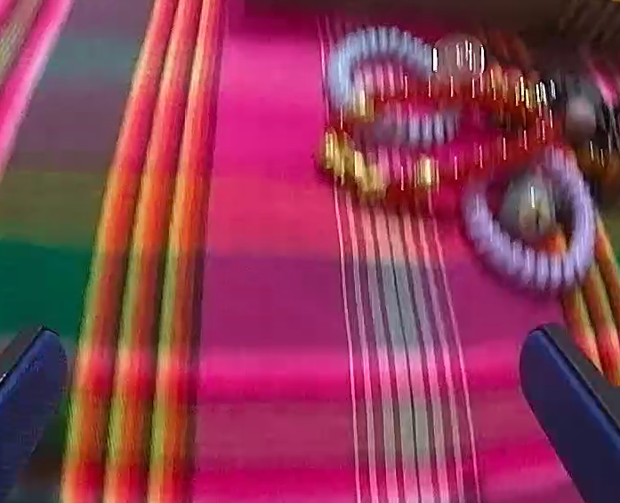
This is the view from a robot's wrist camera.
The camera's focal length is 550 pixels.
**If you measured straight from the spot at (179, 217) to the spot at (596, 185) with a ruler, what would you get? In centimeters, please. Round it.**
~15cm.

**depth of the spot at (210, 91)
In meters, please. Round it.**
~0.18m.

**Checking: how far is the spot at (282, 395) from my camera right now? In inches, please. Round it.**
~5in.

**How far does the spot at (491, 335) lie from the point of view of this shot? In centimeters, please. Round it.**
~15cm.

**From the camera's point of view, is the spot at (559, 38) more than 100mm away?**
Yes.

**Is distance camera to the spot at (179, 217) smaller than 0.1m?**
No.

